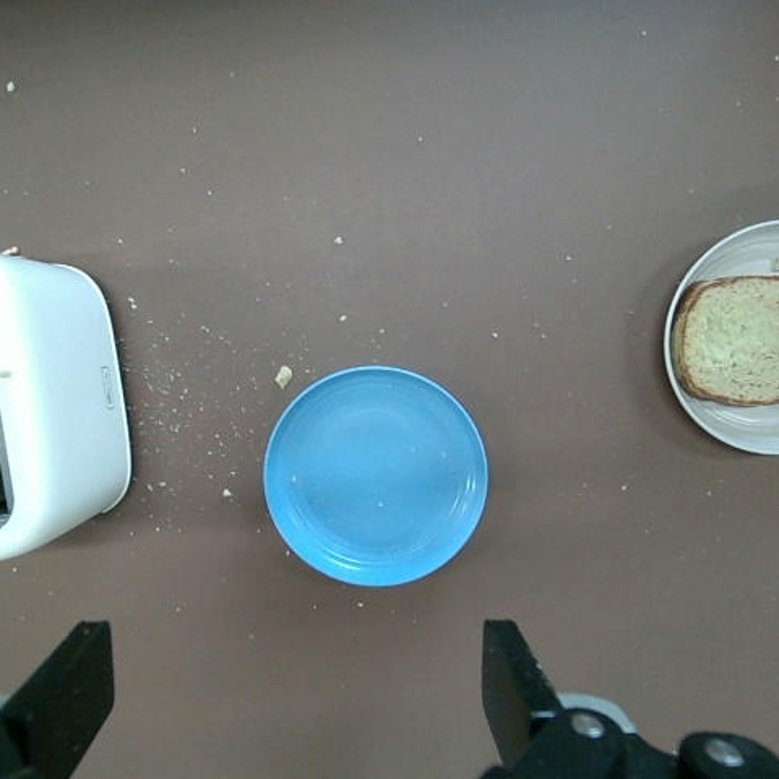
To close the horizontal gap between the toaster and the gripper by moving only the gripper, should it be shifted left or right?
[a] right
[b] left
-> [b]
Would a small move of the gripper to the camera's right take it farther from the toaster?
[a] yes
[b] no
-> [a]
